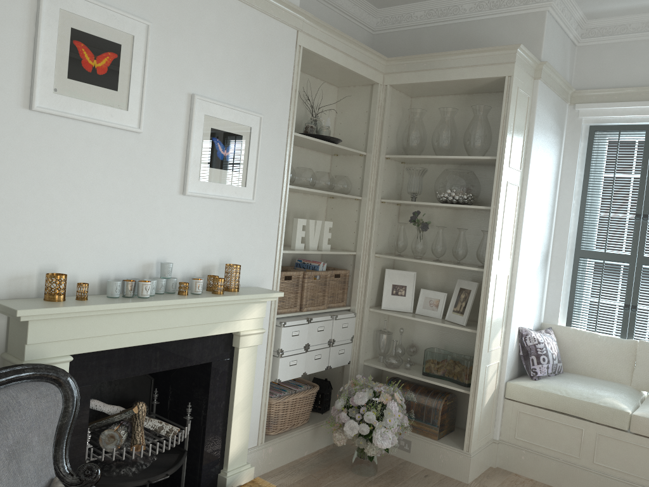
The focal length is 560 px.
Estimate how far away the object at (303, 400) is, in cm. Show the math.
Edge pixels: (302, 378), (301, 422)
Actual span ≈ 30.8 cm
Apparent span = √((302 - 301)² + (422 - 378)²) = 44 px
Depth = focal length · actual span / apparent span = 560 · 30.8 / 44 = 392.0 cm
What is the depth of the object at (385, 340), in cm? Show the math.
Edge pixels: (386, 319), (381, 361)
Actual span ≈ 32.9 cm
Apparent span = √((386 - 381)² + (361 - 319)²) = 42 px
Depth = focal length · actual span / apparent span = 560 · 32.9 / 42 = 438.7 cm
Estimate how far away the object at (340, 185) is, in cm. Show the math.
Edge pixels: (332, 184), (351, 184)
Actual span ≈ 14.1 cm
Apparent span = 351 - 332 = 19 px
Depth = focal length · actual span / apparent span = 560 · 14.1 / 19 = 415.6 cm
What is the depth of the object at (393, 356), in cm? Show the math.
Edge pixels: (398, 341), (385, 365)
Actual span ≈ 20.1 cm
Apparent span = √((398 - 385)² + (365 - 341)²) = 27 px
Depth = focal length · actual span / apparent span = 560 · 20.1 / 27 = 416.9 cm
